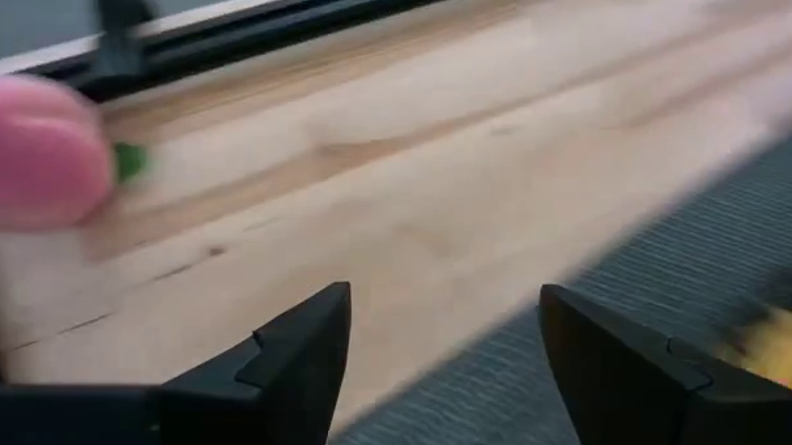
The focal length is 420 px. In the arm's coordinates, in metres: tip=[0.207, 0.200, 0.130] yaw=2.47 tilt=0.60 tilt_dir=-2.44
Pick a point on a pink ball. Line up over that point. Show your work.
Pink ball: at (41, 153)
Spot straight below the gripper: (400, 320)
Offset right in the image ≈ -0.166 m
Offset up in the image ≈ 0.070 m
Image right, in the arm's axes = (cos(yaw), sin(yaw)) = (cos(2.47), sin(2.47)) = (-0.783, 0.622)
Image up, in the arm's axes = (-sin(yaw), cos(yaw)) = (-0.622, -0.783)
Move = offset right × image right + offset up × image up = -0.166 × (-0.783, 0.622) + 0.070 × (-0.622, -0.783) = (0.086, -0.158) m
Target = tip + move = (0.207, 0.200) + (0.086, -0.158) = (0.293, 0.042) m
Distance to move = √(0.086² + (-0.158)²) = 0.180 m
Lined up to begin with (within 0.02 m)? 0.180 ≥ 0.02, so no
